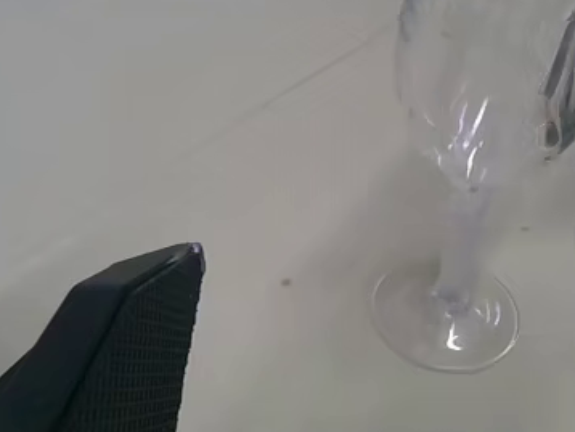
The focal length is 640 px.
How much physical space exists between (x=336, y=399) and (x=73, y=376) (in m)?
0.193

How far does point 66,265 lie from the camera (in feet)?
1.009

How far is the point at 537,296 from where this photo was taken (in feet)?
0.932

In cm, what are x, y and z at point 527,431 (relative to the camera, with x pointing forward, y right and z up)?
(23.4, 9.1, -8.3)

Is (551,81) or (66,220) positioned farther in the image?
(66,220)

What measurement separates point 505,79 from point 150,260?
0.130 metres

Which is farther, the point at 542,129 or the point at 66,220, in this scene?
the point at 66,220

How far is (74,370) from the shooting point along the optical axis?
6.8 cm

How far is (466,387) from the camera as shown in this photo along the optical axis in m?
0.250

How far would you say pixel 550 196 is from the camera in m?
0.338

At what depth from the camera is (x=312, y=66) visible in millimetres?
454

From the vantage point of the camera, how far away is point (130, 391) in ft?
0.251

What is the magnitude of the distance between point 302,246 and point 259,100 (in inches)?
5.53

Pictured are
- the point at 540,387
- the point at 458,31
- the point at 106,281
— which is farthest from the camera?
the point at 540,387

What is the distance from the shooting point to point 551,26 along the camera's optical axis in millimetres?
173

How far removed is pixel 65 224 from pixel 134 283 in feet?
0.859

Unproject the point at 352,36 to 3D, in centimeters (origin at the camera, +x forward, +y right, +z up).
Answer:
(49.3, 5.1, 14.1)
